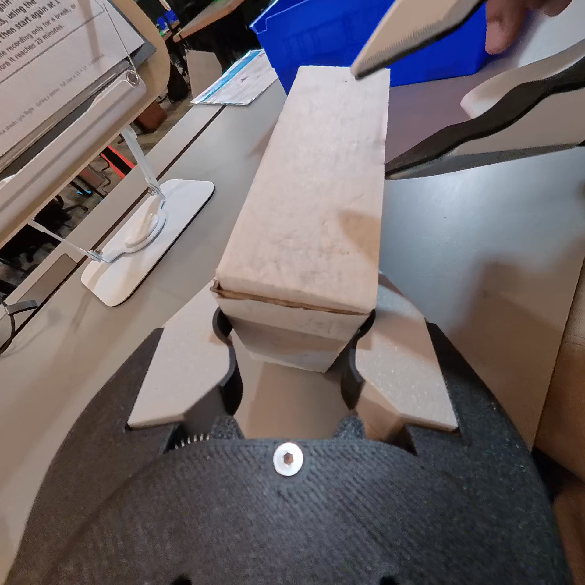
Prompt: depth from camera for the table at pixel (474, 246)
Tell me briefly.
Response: I'd estimate 17.0 centimeters.

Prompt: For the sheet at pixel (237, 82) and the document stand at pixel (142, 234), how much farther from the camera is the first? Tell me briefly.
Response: About 22.0 centimeters.

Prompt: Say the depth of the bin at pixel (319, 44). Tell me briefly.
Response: Somewhere near 30.6 centimeters.

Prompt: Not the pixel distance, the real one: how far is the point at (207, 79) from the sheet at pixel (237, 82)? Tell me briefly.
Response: About 216.0 centimeters, straight-line.

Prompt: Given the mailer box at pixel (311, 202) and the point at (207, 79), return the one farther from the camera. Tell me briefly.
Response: The point at (207, 79), I'd say.

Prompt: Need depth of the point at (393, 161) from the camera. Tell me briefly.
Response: It's roughly 10.0 centimeters from the lens.

